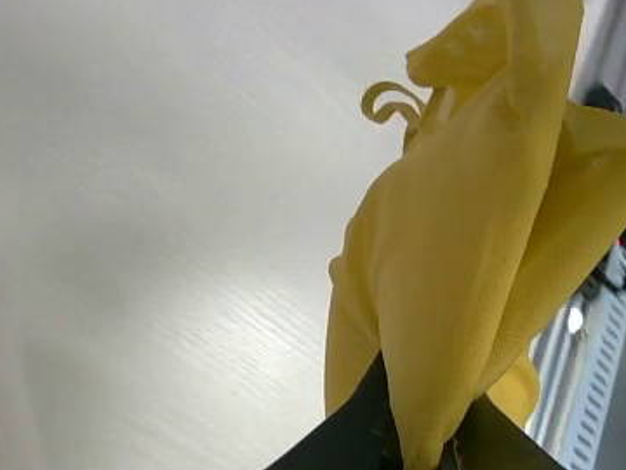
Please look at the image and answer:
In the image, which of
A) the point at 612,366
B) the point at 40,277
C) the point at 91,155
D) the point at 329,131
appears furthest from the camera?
the point at 612,366

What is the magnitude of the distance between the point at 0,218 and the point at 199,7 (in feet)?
0.53

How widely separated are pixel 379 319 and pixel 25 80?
0.950ft

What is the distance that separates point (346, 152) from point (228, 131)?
78 millimetres

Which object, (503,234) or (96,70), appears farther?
(96,70)

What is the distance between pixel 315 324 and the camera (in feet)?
1.28

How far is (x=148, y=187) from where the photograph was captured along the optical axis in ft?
1.18

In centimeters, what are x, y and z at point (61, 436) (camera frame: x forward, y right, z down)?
(31.2, -10.9, 8.9)

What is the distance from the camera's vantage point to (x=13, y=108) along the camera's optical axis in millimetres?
338

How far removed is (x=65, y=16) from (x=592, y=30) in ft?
1.53

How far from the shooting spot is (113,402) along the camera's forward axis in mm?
326

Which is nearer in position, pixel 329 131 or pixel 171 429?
pixel 171 429

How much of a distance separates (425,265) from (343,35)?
37.9 centimetres

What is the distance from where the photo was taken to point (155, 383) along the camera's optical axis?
0.34 m

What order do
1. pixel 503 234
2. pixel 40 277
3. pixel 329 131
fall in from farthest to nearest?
pixel 329 131, pixel 40 277, pixel 503 234

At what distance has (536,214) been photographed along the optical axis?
0.10 m

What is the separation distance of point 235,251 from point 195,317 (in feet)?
0.14

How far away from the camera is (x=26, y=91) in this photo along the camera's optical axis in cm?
34.3

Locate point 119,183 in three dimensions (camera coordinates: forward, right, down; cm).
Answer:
(35.4, -9.4, -2.5)

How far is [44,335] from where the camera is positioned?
32.0cm

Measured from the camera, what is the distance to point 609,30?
0.63m

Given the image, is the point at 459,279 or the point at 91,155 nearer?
the point at 459,279

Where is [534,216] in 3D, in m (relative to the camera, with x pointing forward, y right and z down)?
(0.095, 0.032, -0.003)
